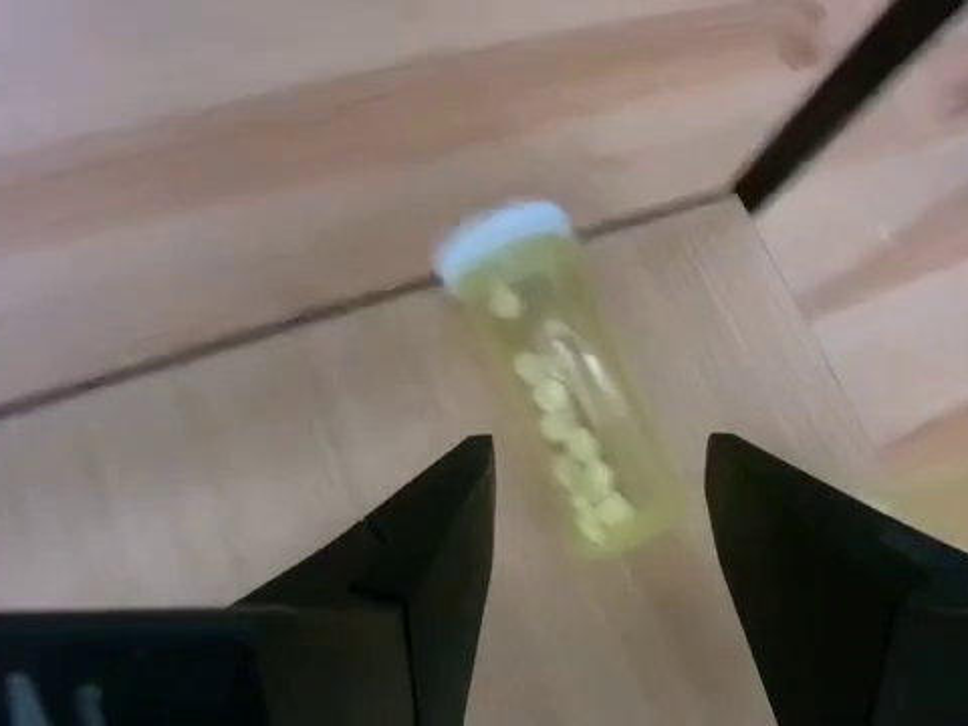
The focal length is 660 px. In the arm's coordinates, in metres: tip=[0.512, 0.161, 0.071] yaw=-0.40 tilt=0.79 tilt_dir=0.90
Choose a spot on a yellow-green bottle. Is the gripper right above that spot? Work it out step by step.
Yellow-green bottle: at (553, 374)
Spot straight below the gripper: (580, 490)
Offset right in the picture ≈ -0.007 m
Offset up in the picture ≈ 0.020 m
Picture right, in the arm's axes = (cos(yaw), sin(yaw)) = (cos(-0.40), sin(-0.40)) = (0.921, -0.389)
Picture up, in the arm's axes = (-sin(yaw), cos(yaw)) = (0.389, 0.921)
Move = offset right * picture right + offset up * picture up = -0.007 * (0.921, -0.389) + 0.020 * (0.389, 0.921) = (0.001, 0.021) m
Target = tip + move = (0.512, 0.161) + (0.001, 0.021) = (0.513, 0.182) m
Length of the move = sqrt(0.001^2 + 0.021^2) = 0.021 m
Lined up (within 0.02 m)? 0.021 >= 0.02, so no
